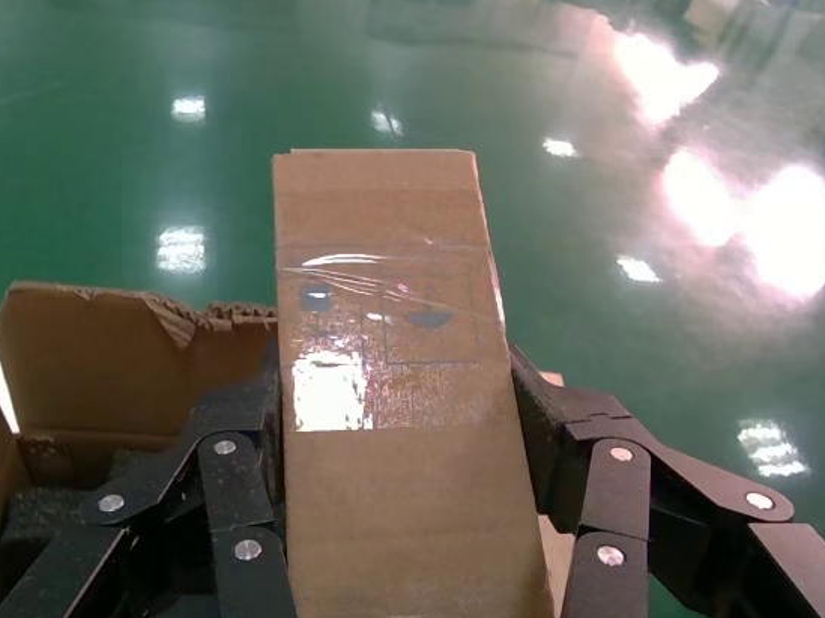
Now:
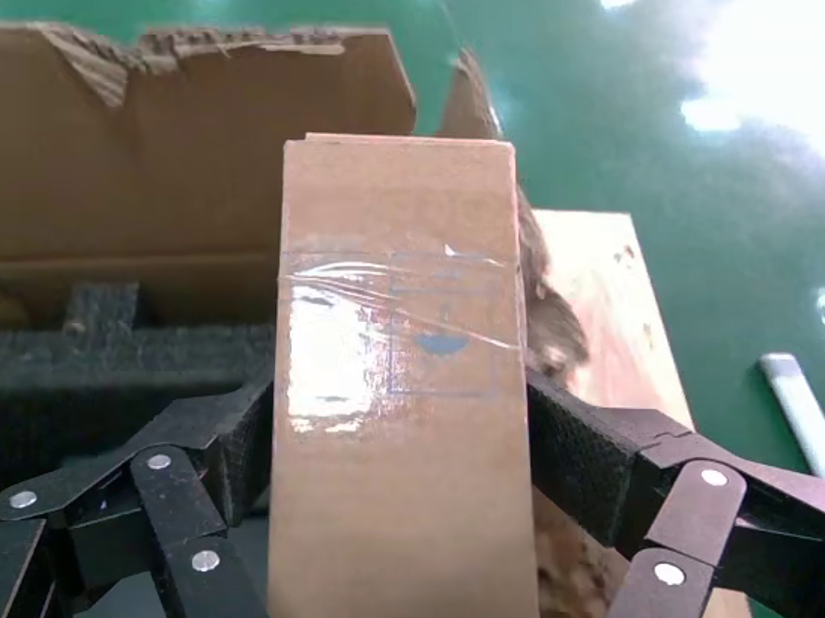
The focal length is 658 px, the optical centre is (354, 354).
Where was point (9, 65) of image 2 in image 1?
[115, 316]
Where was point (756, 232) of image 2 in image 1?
[669, 392]
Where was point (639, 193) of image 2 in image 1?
[571, 351]
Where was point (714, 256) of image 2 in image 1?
[632, 411]
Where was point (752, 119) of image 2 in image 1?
[666, 292]
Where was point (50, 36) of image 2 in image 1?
[148, 302]
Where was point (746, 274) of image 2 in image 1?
[659, 429]
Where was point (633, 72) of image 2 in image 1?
[568, 243]
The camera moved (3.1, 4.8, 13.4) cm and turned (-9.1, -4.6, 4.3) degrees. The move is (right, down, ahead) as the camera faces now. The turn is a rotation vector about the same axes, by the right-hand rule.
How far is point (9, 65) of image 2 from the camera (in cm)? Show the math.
Same point in image 1: (115, 316)
Lens distortion: small
With the camera's turn undone = (115, 316) rotated by (9.1, 4.6, -4.3) degrees = (163, 228)
Parallax in y = 228 - 65 = 163 px
Pixels from centre = 228 - 354 = -126 px
Depth = (focal length × move down - pixels from centre × move ahead) / parallax = (658 × 4.8 - (-126) × 13.4) / 163 = (3158.4 - (-1688.4)) / 163 = 4846.8 / 163 = 29.7 cm
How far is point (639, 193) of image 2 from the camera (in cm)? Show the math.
Same point in image 1: (571, 351)
Lens distortion: small
With the camera's turn undone = (571, 351) rotated by (9.1, 4.6, -4.3) degrees = (630, 225)
Parallax in y = 225 - 193 = 32 px
Pixels from centre = 225 - 354 = -129 px
Depth = (focal length × move down - pixels from centre × move ahead) / parallax = (658 × 4.8 - (-129) × 13.4) / 32 = (3158.4 - (-1728.6)) / 32 = 4887 / 32 = 152.7 cm
